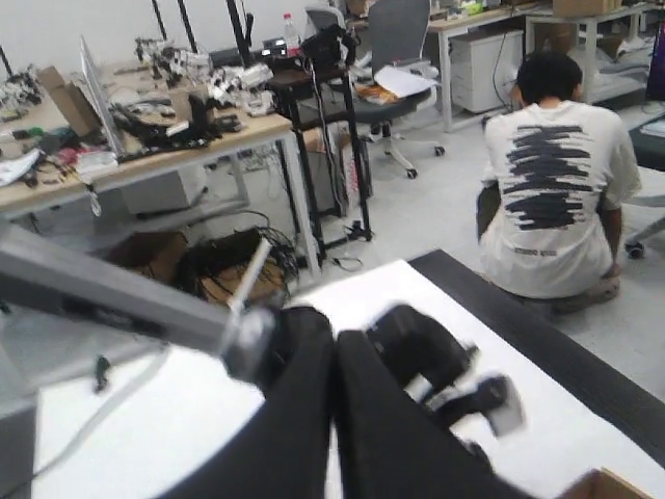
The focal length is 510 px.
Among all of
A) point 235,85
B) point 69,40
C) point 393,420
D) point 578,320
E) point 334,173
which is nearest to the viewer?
point 393,420

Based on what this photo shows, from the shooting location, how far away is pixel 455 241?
230.4cm

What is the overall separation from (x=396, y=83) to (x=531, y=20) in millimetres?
1122

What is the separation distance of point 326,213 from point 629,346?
1535mm

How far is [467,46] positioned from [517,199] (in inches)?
91.10

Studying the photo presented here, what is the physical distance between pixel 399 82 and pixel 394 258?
1.227 m

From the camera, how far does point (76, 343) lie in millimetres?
2110

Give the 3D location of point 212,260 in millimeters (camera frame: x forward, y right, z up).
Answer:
(2122, -504, -143)

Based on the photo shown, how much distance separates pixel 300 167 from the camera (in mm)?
2187

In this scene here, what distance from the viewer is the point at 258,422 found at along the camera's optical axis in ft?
0.258

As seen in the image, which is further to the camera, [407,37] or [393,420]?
[407,37]

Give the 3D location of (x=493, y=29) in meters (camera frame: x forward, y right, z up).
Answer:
(3.535, 1.099, 1.352)

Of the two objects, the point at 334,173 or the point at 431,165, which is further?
the point at 431,165

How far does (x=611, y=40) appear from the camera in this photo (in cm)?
365.9

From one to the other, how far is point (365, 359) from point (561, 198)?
1.504 meters

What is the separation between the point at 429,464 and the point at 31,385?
2238mm

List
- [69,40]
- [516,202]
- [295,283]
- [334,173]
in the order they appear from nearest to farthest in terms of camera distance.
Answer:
1. [516,202]
2. [295,283]
3. [334,173]
4. [69,40]

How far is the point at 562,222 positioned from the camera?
57.76 inches

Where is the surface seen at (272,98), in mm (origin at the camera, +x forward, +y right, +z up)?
(2012, -239, 504)

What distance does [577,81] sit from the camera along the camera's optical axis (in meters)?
1.533

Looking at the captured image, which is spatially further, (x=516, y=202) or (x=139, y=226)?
(x=139, y=226)

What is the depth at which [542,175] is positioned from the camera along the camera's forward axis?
1470 millimetres

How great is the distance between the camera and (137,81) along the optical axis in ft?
10.995
